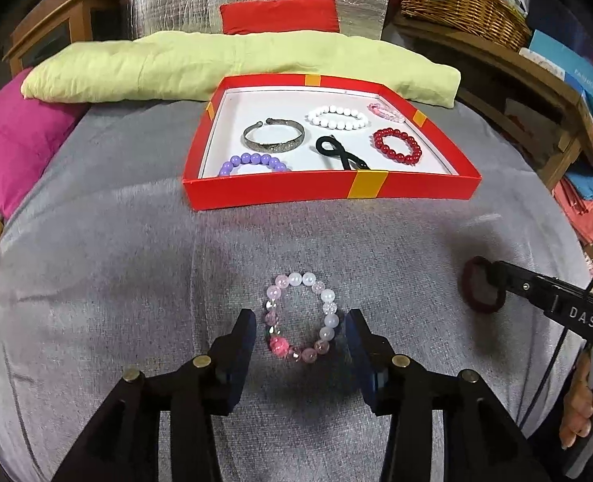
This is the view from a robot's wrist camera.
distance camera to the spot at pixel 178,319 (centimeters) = 12
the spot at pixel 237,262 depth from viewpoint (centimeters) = 15
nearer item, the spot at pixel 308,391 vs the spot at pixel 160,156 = spot at pixel 308,391
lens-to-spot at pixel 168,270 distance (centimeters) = 14
